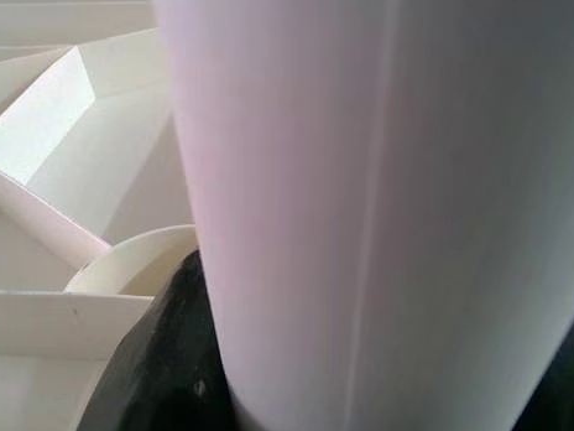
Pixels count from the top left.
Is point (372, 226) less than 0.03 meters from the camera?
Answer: No
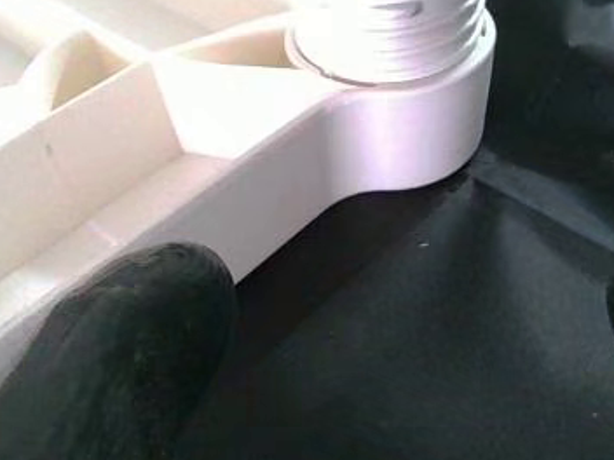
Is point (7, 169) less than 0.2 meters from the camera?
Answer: Yes
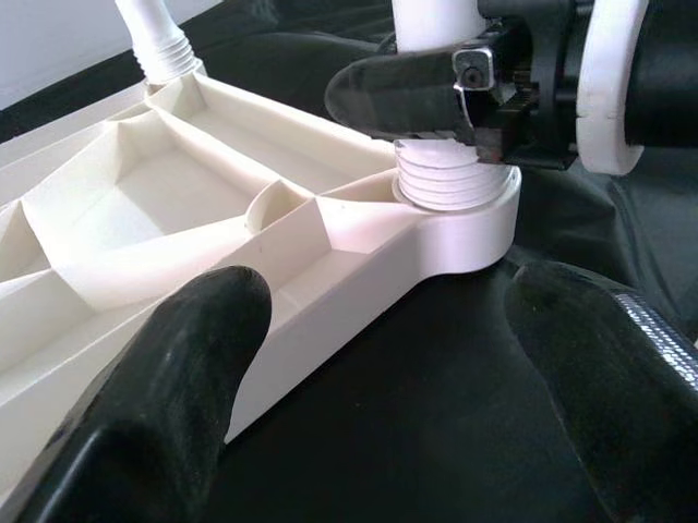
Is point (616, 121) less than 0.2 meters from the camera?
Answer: Yes
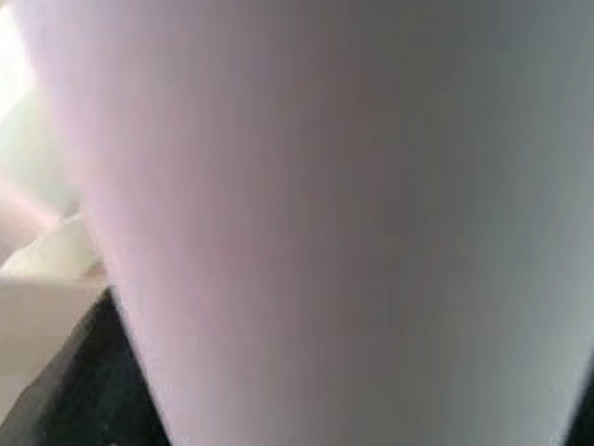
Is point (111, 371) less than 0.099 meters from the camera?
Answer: Yes
